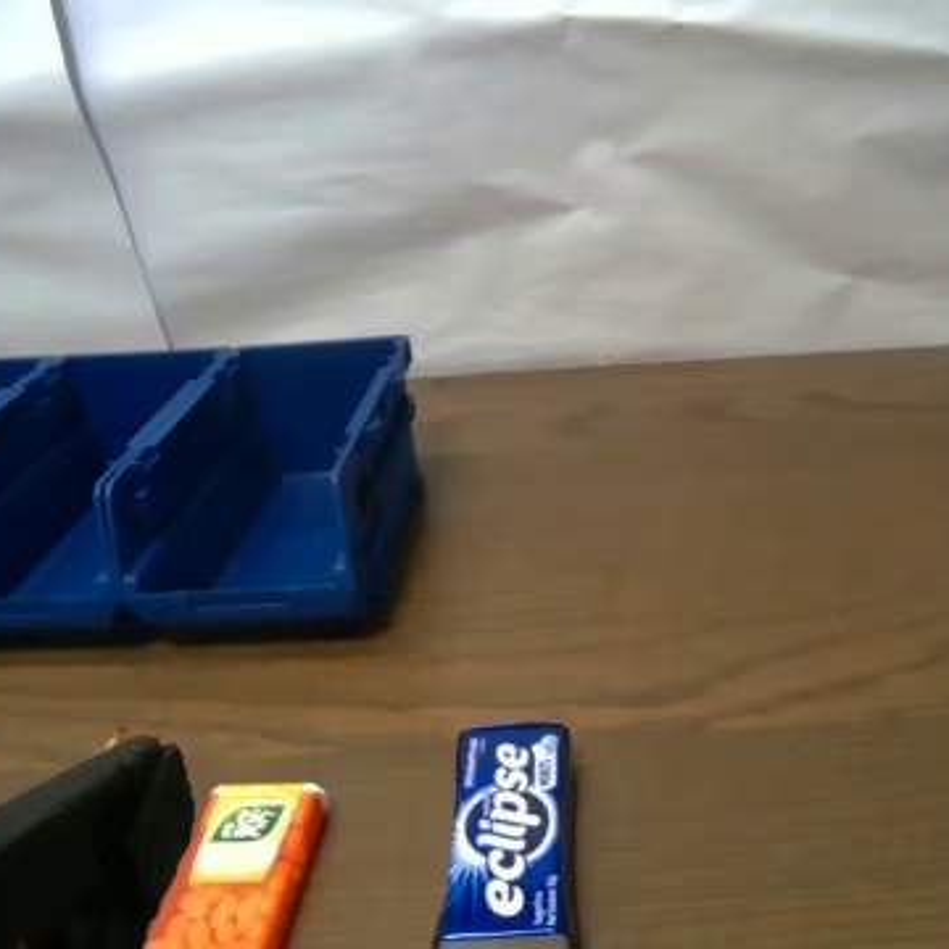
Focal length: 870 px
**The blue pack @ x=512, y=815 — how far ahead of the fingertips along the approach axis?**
~11.0 centimetres.

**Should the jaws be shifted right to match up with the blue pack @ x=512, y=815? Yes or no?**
No.

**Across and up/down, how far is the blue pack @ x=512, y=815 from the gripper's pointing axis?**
Left 2.7 centimetres / down 14.1 centimetres.

